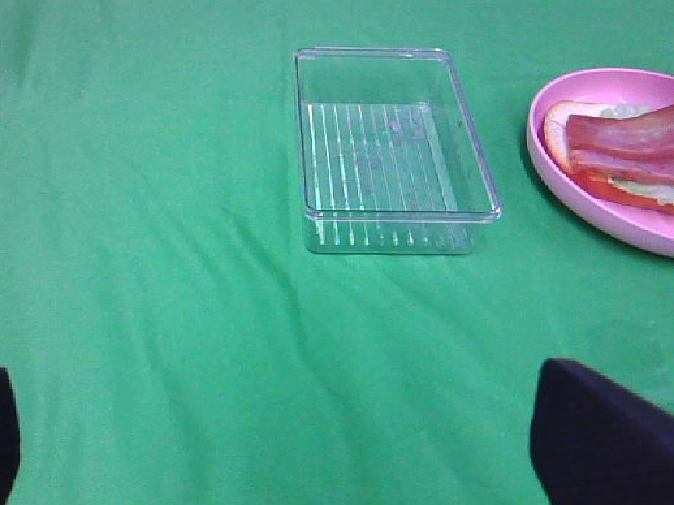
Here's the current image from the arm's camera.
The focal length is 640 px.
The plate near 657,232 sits 43.1cm from the gripper's fingertips.
